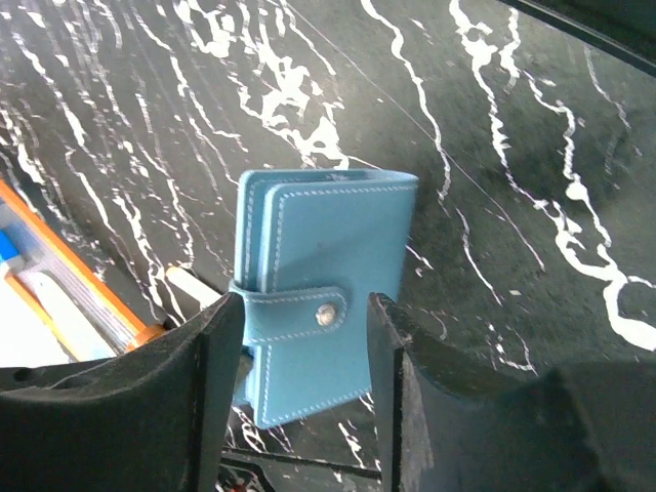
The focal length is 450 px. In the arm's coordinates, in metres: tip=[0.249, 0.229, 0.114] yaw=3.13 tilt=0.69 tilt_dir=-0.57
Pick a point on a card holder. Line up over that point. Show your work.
Card holder: pixel (323, 217)
Going straight down, the gripper lands at: (359, 254)
Gap right in the picture ≈ -0.011 m
Gap up in the picture ≈ 0.018 m
Picture right, in the arm's axes = (cos(yaw), sin(yaw)) = (cos(3.13), sin(3.13)) = (-1.000, 0.012)
Picture up, in the arm's axes = (-sin(yaw), cos(yaw)) = (-0.012, -1.000)
Move = gap right · picture right + gap up · picture up = -0.011 · (-1.000, 0.012) + 0.018 · (-0.012, -1.000) = (0.011, -0.018) m
Target = tip + move = (0.249, 0.229) + (0.011, -0.018) = (0.260, 0.211) m
Length of the move = √(0.011² + (-0.018)²) = 0.021 m
Lined up before the move (within 0.02 m)? 0.021 ≥ 0.02, so no
